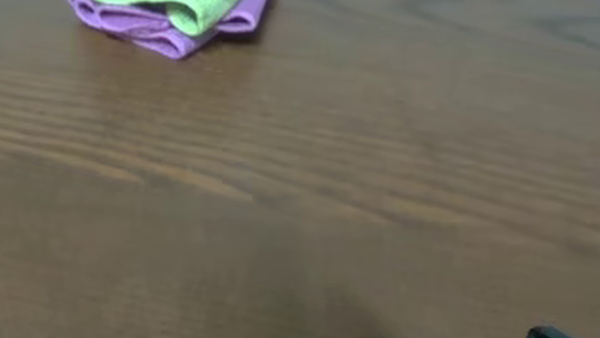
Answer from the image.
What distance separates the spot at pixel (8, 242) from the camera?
~28.7 cm.
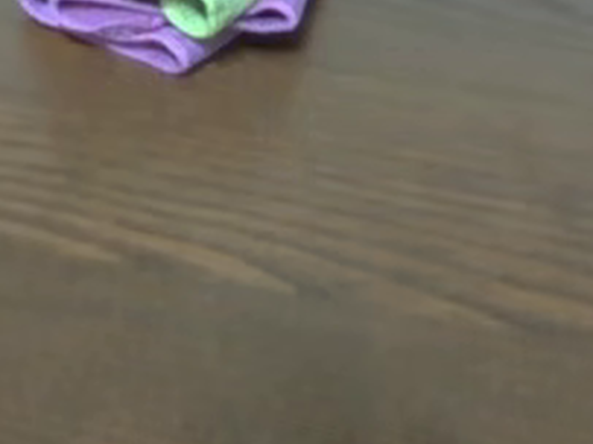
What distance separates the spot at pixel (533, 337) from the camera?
~32.4 cm.
